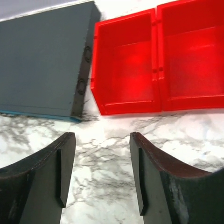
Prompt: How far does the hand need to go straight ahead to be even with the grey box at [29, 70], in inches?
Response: 12.1 inches.

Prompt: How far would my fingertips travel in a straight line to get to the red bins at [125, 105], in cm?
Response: 19.5 centimetres.

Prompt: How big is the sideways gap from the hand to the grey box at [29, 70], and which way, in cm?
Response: Left by 19.8 centimetres.

